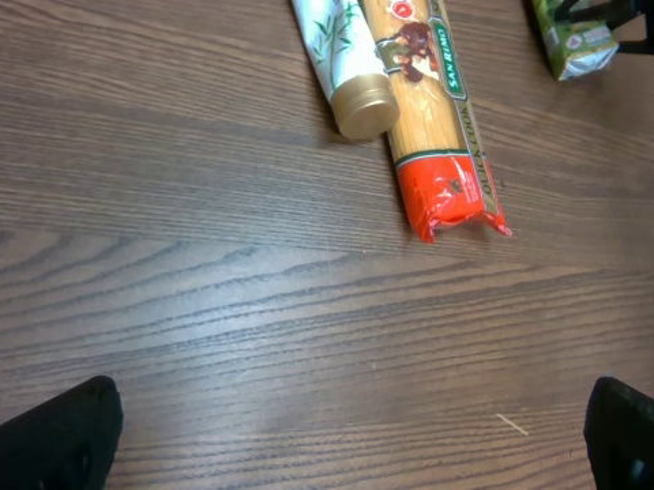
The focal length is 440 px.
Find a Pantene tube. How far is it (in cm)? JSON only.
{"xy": [337, 36], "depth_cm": 33.2}
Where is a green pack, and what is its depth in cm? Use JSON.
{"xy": [579, 42], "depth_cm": 43.6}
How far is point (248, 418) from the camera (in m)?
0.27
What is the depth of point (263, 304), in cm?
29.4
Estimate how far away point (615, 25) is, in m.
0.44
